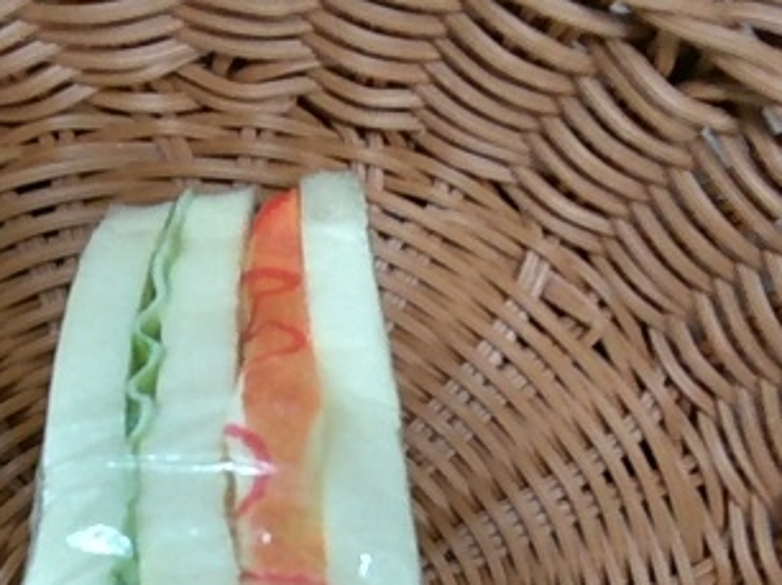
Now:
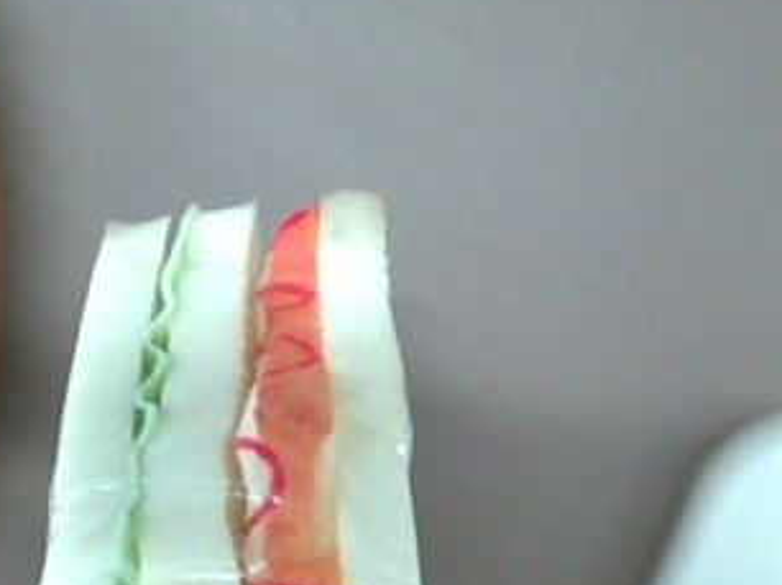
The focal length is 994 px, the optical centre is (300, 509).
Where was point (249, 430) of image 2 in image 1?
moved
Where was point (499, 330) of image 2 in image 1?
out of view
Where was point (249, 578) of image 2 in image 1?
moved
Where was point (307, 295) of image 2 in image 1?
moved
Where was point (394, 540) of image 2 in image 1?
moved
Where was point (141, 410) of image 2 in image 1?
moved
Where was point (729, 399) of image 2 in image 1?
out of view
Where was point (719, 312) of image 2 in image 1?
out of view
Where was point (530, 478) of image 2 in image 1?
out of view
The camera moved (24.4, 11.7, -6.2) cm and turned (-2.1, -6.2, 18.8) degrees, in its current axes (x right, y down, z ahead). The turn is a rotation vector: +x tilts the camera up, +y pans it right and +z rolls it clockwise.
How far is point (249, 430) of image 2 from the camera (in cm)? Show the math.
In image 1: it moved, so can't triangulate
Estimated depth ~ 13.0 cm
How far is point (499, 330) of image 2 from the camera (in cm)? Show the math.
In image 1: out of view, so can't triangulate
Estimated depth ~ 29.1 cm
